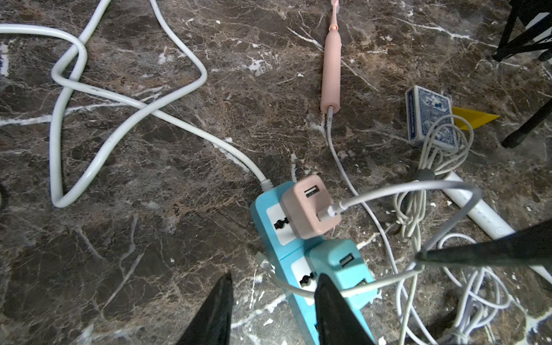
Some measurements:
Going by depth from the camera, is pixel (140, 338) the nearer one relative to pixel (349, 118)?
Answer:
yes
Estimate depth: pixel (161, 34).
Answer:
10.3 inches
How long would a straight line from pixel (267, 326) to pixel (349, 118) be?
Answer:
9.8 inches
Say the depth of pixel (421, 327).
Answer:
8.3 inches
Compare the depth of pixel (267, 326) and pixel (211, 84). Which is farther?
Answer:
pixel (211, 84)
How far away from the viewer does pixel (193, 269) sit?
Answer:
7.7 inches
